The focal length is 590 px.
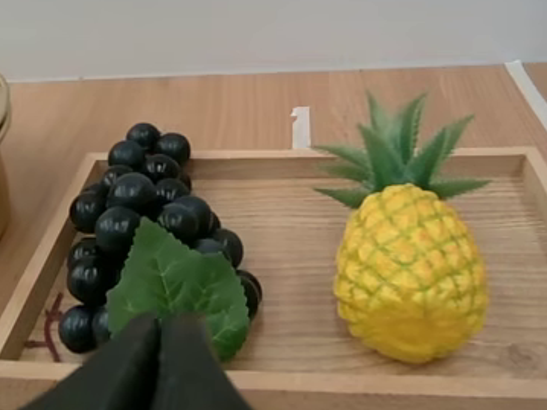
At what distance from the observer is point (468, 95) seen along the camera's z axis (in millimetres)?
435

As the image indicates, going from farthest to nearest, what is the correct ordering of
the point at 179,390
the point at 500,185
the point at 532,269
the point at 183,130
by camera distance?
the point at 183,130 → the point at 500,185 → the point at 532,269 → the point at 179,390

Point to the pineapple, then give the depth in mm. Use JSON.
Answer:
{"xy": [410, 272], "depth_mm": 212}

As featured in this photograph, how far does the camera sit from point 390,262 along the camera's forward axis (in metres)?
0.216

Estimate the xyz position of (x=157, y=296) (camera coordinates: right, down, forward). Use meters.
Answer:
(-0.044, 0.034, 0.221)

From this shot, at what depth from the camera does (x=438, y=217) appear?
0.231 m

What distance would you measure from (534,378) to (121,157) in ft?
0.711

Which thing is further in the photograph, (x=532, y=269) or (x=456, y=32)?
(x=456, y=32)

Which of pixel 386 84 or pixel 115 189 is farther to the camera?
pixel 386 84

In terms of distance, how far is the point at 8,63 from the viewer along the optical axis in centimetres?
48.2

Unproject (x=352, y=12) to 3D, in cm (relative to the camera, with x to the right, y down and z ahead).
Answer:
(6.0, -14.6, 44.8)

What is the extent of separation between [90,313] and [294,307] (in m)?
0.091

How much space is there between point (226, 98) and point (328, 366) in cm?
25.8

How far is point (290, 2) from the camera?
1.456ft

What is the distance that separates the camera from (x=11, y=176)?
382 millimetres

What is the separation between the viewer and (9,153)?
1.327 ft

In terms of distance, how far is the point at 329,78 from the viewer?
467 mm

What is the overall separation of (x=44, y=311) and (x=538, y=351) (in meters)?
0.218
